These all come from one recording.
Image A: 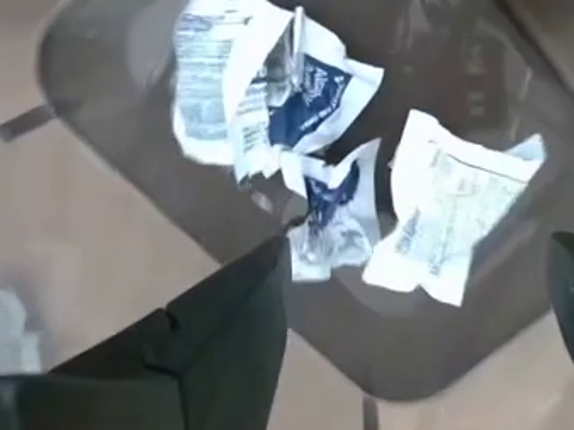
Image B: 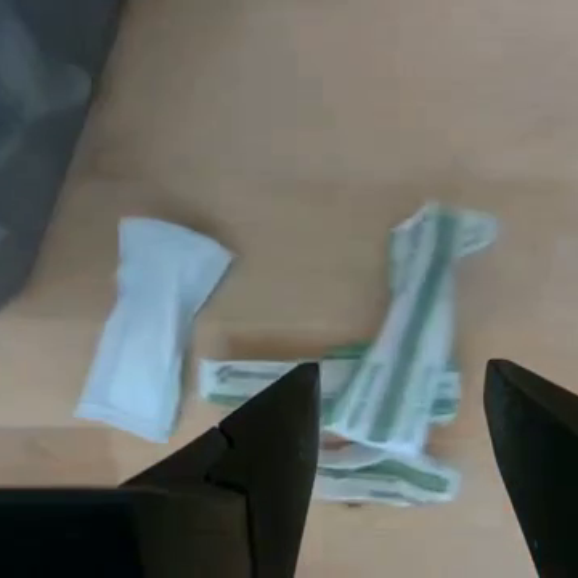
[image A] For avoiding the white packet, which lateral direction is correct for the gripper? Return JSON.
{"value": "left"}
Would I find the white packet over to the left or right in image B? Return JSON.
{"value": "left"}
